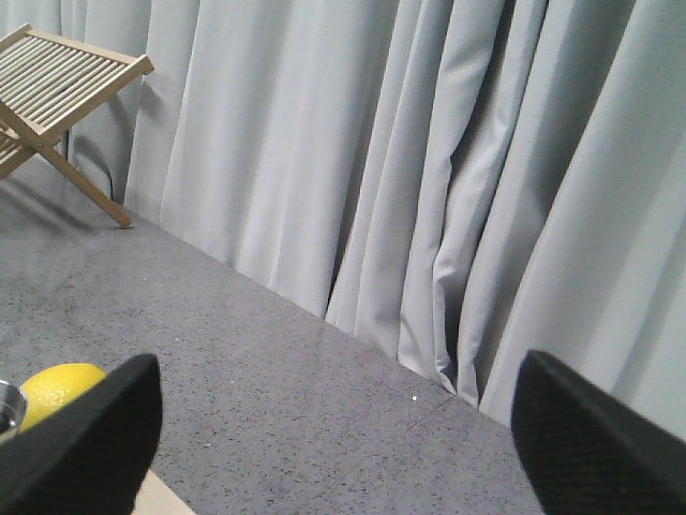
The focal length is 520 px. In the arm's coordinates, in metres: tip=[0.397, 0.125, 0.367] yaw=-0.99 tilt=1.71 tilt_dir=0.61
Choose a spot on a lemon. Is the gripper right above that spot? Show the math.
Lemon: at (48, 391)
Going straight down, the gripper lands: below the image
Offset right in the image ≈ -0.166 m
Offset up in the image ≈ 0.206 m
Image right, in the arm's axes = (cos(yaw), sin(yaw)) = (cos(-0.99), sin(-0.99)) = (0.549, -0.836)
Image up, in the arm's axes = (-sin(yaw), cos(yaw)) = (0.836, 0.549)
Move = offset right × image right + offset up × image up = -0.166 × (0.549, -0.836) + 0.206 × (0.836, 0.549) = (0.081, 0.252) m
Target = tip + move = (0.397, 0.125) + (0.081, 0.252) = (0.478, 0.377) m
Distance to move = √(0.081² + 0.252²) = 0.265 m
Lined up (within 0.02 m)? 0.265 ≥ 0.02, so no
